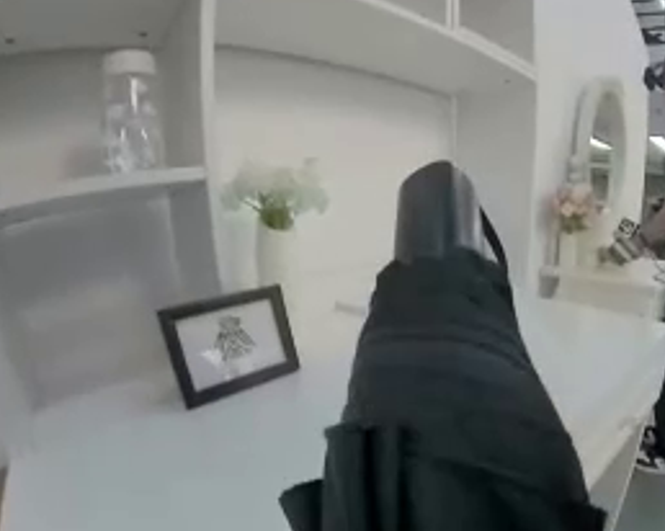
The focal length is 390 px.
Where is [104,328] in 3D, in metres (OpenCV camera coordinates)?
(-0.374, 0.083, 0.629)

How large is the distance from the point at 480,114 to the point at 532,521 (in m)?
1.03

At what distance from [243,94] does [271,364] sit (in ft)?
1.64

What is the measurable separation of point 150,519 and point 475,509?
0.921 feet

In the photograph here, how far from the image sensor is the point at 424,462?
7.0 centimetres

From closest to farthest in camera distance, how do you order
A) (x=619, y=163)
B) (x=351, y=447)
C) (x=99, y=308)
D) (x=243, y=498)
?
(x=351, y=447), (x=243, y=498), (x=99, y=308), (x=619, y=163)

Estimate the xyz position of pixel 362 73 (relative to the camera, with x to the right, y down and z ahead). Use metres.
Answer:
(0.048, -0.419, 0.865)

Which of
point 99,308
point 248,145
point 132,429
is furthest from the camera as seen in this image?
point 248,145

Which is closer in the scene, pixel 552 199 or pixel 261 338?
pixel 261 338

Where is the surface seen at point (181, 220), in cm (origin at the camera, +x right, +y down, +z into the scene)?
(-21.8, -7.0, 59.8)

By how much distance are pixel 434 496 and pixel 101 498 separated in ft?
1.09

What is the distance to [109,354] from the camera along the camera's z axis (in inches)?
24.79

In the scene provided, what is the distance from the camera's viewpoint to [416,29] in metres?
0.64

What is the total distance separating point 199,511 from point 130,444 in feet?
0.50

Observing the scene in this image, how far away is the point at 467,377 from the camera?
8.3 cm

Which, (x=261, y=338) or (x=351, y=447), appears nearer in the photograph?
(x=351, y=447)

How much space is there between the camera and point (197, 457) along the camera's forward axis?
32.7cm

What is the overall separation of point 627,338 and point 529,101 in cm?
58.8

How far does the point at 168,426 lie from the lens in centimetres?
39.1

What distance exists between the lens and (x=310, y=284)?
2.684 feet

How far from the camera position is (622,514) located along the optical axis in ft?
2.88

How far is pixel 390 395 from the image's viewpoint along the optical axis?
0.278 feet
